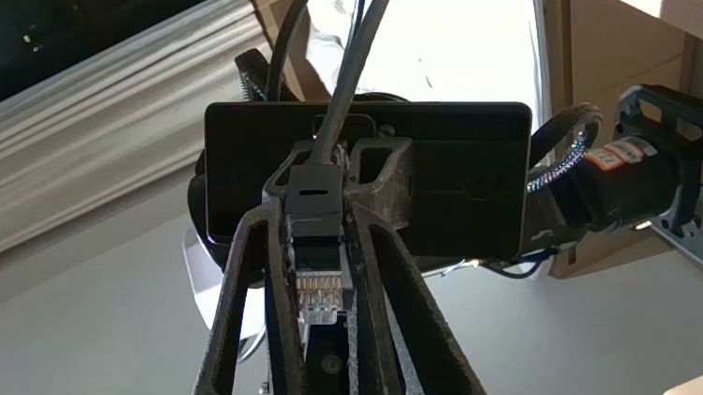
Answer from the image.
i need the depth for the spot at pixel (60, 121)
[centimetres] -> 236.2
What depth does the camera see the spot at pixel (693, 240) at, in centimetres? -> 63.2
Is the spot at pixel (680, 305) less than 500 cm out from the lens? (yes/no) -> Yes
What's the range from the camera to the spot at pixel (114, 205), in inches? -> 105.8
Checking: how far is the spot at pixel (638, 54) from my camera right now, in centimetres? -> 156.9
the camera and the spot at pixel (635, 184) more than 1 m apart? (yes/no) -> No
